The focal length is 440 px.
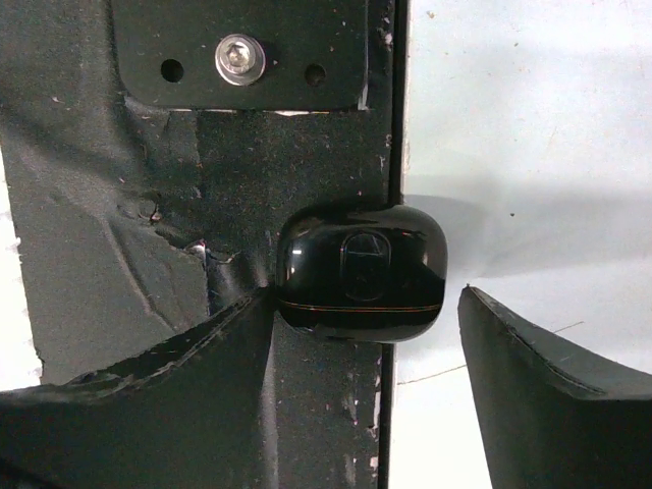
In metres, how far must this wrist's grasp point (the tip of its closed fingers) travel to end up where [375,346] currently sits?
0.023

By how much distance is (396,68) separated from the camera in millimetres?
139

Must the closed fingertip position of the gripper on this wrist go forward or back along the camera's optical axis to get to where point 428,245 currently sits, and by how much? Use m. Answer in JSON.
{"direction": "back", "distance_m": 0.021}

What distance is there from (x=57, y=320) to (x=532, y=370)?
0.145 metres

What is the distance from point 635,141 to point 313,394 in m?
0.147

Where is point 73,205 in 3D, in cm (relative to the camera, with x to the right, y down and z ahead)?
(-7.7, -1.2, 14.2)

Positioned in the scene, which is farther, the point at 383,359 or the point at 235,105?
the point at 383,359

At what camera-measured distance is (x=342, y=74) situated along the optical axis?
130mm

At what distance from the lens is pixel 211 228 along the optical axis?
0.475ft

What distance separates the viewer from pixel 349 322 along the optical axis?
13.2cm

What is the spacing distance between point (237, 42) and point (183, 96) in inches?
0.87

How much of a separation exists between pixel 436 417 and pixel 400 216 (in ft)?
0.287

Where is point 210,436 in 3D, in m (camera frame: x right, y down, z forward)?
(-0.023, 0.039, 0.091)

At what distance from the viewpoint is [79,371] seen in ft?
0.510

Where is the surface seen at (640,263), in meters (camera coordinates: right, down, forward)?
(0.119, 0.007, 0.155)

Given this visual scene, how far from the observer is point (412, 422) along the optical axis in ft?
0.554

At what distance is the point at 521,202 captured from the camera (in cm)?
14.8

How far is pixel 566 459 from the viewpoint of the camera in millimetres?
66

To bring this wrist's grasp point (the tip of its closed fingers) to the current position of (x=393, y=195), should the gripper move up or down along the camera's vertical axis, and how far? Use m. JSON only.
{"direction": "up", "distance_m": 0.035}

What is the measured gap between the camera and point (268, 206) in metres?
0.145

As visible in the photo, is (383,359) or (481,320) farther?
(383,359)

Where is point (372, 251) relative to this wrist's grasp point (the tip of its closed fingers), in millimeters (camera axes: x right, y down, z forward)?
(0, -16, -22)

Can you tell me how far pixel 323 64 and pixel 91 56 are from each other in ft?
0.216

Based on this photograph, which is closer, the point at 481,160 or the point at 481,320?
the point at 481,320

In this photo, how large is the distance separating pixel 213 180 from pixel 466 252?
0.291 feet

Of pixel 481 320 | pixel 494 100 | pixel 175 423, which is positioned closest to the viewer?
pixel 175 423

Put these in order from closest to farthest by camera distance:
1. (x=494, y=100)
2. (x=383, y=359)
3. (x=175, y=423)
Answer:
(x=175, y=423) → (x=494, y=100) → (x=383, y=359)
